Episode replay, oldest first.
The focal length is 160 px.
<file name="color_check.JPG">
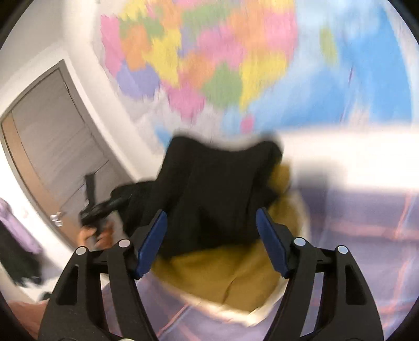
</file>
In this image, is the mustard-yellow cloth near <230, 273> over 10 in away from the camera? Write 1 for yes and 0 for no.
0

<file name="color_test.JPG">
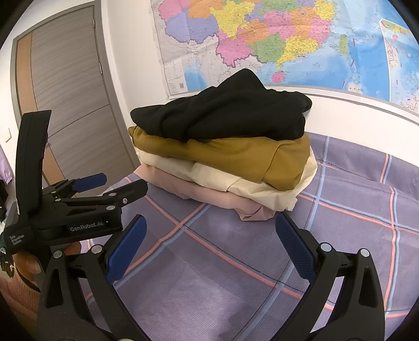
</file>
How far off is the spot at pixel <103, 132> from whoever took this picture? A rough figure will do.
Approximately 40 in.

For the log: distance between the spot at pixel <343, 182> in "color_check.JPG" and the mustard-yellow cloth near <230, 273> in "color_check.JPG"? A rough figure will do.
Estimated: 8 in.

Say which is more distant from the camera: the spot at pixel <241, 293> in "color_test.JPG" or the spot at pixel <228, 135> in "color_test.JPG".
The spot at pixel <228, 135> in "color_test.JPG" is further away.

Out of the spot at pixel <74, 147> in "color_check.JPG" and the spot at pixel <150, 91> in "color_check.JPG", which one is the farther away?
It's the spot at pixel <74, 147> in "color_check.JPG".

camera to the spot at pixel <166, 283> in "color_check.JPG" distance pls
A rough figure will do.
The depth is 7 in.

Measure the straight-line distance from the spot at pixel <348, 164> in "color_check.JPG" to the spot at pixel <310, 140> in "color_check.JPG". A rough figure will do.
Roughly 3 in in a straight line.

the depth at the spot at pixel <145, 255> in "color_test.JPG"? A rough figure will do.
Close to 8 in.

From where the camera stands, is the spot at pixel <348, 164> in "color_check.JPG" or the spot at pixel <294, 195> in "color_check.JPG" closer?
Pretty sure it's the spot at pixel <348, 164> in "color_check.JPG".

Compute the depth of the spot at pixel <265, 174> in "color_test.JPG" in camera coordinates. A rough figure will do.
It's 7 in away.

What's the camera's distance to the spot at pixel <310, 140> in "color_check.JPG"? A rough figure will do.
Approximately 8 in.

